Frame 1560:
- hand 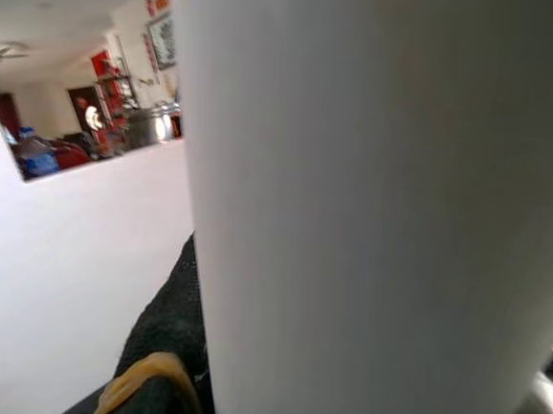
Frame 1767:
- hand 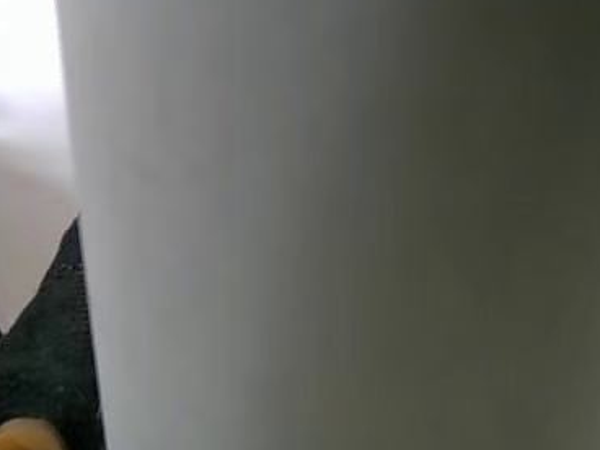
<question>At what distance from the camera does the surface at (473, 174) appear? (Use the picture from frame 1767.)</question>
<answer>4 cm.</answer>
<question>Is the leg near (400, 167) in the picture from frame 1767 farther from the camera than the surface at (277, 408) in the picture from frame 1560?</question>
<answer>No.</answer>
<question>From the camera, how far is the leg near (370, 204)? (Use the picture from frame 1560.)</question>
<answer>4 cm.</answer>
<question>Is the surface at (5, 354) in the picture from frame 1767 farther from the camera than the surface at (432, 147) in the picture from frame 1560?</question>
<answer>Yes.</answer>
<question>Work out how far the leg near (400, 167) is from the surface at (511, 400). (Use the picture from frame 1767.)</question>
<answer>2 cm.</answer>
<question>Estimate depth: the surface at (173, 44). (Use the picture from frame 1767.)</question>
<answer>4 cm.</answer>
